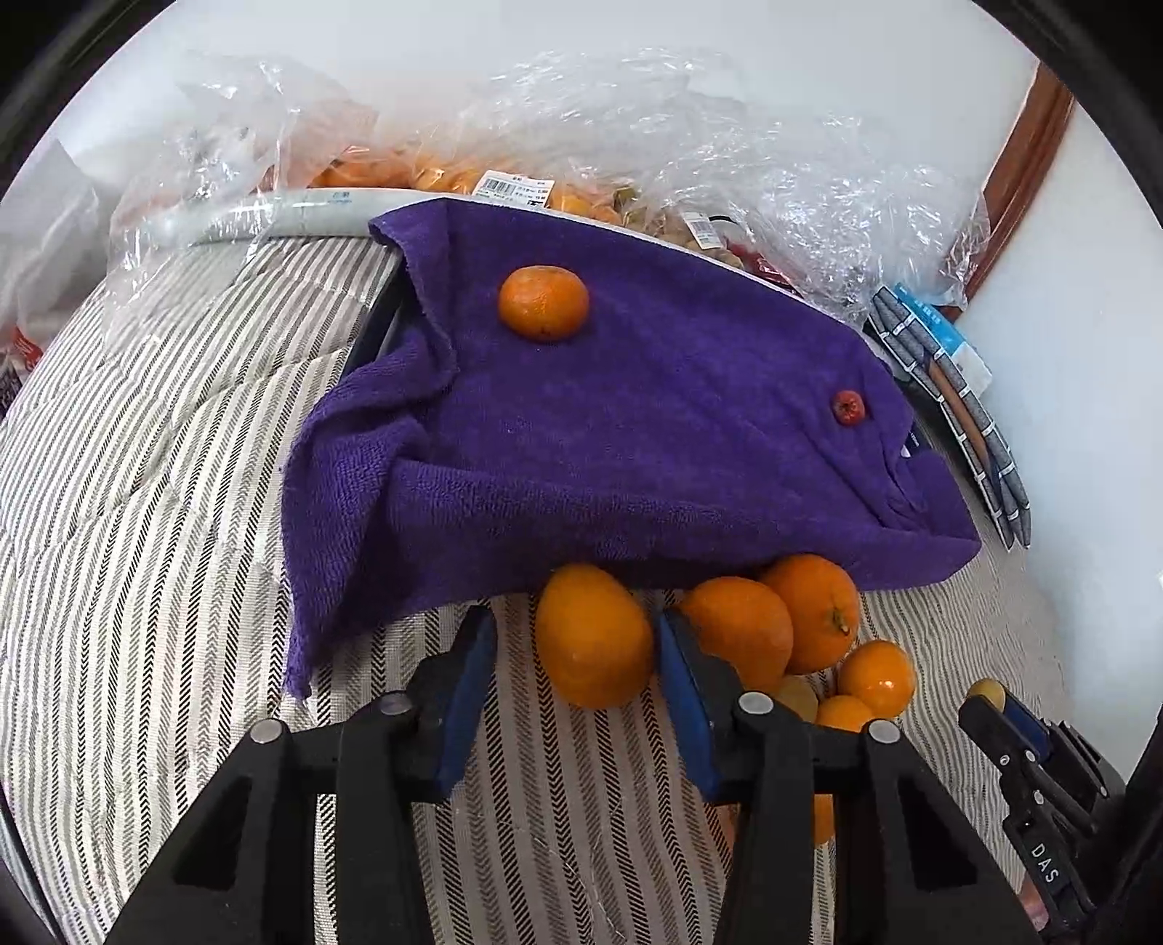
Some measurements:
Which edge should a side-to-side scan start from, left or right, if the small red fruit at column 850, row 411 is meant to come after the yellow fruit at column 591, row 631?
Left

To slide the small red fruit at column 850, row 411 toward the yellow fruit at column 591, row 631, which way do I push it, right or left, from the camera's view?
Left

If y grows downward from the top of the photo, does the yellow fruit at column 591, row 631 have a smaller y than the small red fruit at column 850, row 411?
No

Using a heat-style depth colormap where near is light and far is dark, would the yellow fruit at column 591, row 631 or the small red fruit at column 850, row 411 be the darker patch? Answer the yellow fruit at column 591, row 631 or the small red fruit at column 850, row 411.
The small red fruit

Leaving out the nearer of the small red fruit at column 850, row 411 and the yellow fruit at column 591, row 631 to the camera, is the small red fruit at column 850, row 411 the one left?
Yes

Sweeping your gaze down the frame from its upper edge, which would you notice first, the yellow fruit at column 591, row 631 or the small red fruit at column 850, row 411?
The small red fruit

